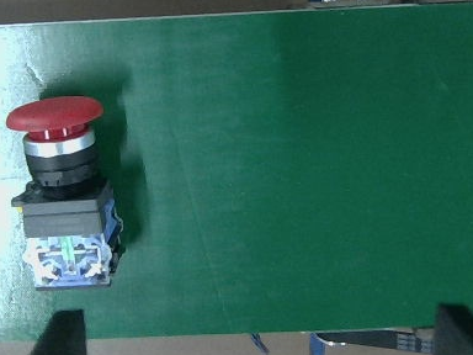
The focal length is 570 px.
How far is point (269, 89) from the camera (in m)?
0.26
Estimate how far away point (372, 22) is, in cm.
24.9
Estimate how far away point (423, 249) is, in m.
0.27
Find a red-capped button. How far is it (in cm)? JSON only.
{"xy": [57, 118], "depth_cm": 23.2}
